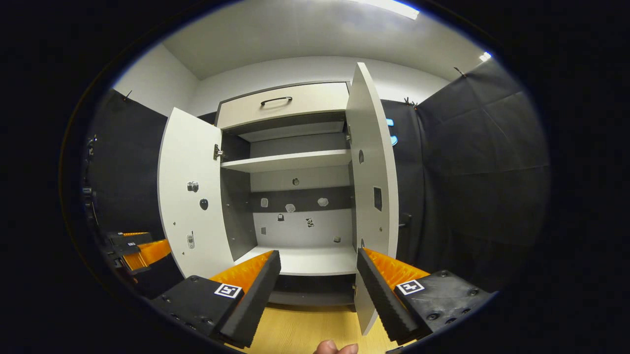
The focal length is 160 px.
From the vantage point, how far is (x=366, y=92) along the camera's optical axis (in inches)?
8.86

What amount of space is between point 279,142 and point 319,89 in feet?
1.24

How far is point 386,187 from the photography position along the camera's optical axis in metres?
0.21

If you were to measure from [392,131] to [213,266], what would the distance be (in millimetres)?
1283

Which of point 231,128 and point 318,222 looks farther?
point 318,222

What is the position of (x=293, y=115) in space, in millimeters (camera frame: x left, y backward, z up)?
(75, -482, 249)

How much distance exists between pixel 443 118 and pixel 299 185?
1.05 metres

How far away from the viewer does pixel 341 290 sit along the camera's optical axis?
55.3 centimetres

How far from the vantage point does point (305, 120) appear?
539 millimetres

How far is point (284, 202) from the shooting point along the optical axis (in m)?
0.77

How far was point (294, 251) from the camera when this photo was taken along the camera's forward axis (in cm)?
67.2

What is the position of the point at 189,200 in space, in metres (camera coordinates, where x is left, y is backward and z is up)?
(0.331, -0.311, -0.059)

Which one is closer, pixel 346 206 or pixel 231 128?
pixel 231 128

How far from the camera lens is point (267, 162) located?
530mm

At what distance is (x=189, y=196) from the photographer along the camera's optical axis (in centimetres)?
31.3

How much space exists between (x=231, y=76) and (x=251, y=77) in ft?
0.88

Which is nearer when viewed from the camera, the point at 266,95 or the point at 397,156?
the point at 266,95
